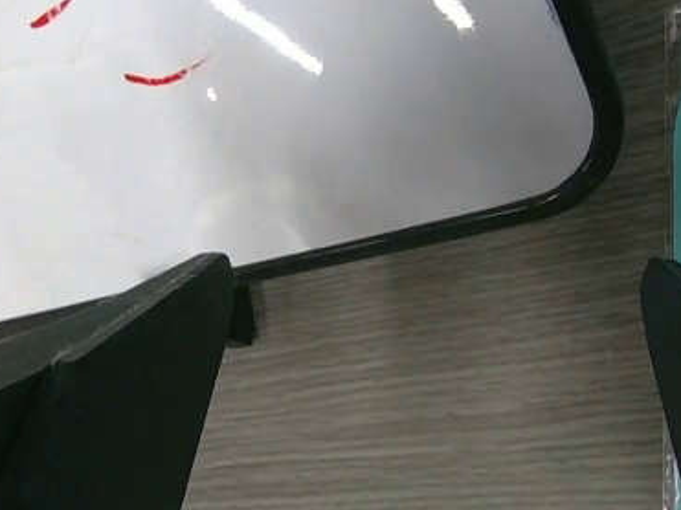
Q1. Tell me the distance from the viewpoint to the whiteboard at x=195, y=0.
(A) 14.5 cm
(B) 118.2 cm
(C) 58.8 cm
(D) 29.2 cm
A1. A

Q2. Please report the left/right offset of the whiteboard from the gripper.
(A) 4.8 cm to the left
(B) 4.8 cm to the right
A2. A

